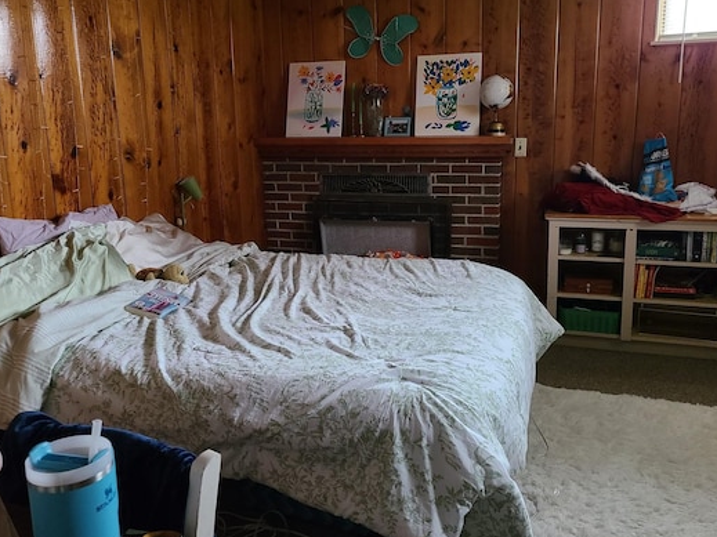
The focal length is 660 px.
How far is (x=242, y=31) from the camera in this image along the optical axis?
4.13 meters

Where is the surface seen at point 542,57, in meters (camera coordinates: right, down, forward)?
(1.08, -1.24, 3.84)

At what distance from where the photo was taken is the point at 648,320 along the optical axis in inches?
148

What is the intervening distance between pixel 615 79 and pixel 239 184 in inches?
91.9

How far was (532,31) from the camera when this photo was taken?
383 cm

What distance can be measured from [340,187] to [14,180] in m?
2.13

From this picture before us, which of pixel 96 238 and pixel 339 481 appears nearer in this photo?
pixel 339 481

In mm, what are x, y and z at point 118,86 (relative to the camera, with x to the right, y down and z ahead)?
(-1157, -878, 3157)

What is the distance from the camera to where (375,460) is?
64.8 inches

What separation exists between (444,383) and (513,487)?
304mm

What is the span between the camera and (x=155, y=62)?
340 cm

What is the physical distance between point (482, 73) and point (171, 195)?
1.96 metres

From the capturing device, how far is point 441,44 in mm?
4016

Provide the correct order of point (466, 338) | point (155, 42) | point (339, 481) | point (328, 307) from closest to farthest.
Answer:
point (339, 481), point (466, 338), point (328, 307), point (155, 42)

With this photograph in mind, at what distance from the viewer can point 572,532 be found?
2.11 meters

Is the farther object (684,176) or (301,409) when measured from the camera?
(684,176)

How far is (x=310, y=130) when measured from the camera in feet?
14.0

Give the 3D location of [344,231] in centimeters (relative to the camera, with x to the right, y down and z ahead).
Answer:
(-9, -24, 431)

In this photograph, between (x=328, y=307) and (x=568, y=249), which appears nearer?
(x=328, y=307)

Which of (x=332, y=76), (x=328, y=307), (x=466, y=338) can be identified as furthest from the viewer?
(x=332, y=76)

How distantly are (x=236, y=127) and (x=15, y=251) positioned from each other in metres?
1.93

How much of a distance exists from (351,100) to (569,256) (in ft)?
5.49

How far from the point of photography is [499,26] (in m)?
3.88
